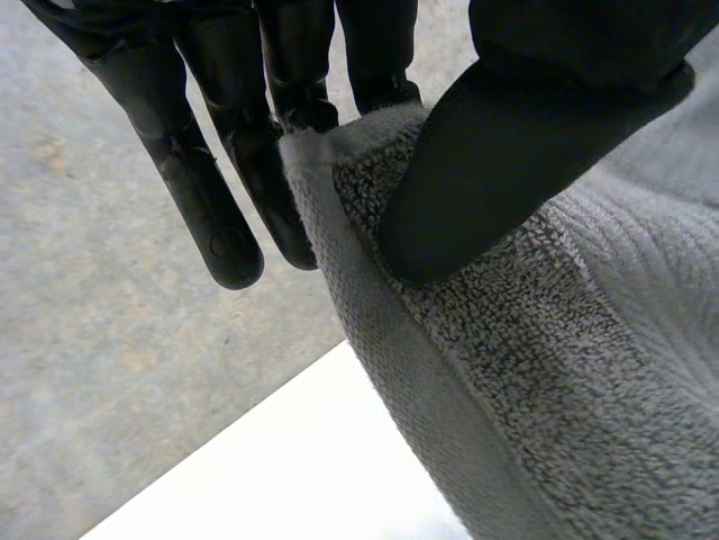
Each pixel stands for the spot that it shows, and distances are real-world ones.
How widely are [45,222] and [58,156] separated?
7.8 cm

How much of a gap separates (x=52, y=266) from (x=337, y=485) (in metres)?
0.418

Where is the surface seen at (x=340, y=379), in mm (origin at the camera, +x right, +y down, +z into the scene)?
(-25, 134, 559)

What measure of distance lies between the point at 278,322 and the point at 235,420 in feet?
0.483

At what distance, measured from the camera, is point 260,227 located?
0.611 meters

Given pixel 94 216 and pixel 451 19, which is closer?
pixel 94 216

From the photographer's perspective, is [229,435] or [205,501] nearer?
[205,501]

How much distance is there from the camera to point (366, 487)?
36.6 cm

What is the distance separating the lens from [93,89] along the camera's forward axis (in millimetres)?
522

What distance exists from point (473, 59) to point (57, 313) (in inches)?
27.89

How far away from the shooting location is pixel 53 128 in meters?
0.509

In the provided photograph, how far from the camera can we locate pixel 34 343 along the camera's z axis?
516mm

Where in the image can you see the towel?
[583, 383]

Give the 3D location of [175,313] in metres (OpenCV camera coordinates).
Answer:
(-0.241, 0.052, 0.575)

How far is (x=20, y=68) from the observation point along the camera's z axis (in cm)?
49.4

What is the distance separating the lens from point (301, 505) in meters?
0.388

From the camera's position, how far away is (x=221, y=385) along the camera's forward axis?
1.977 feet
